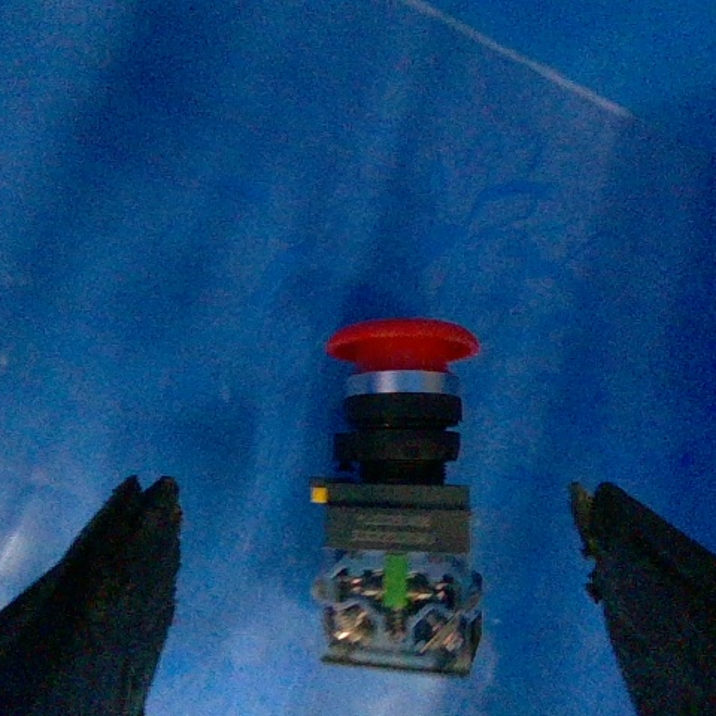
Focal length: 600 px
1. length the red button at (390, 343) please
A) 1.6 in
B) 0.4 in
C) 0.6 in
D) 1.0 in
A)
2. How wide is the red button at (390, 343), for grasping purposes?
0.5 in.
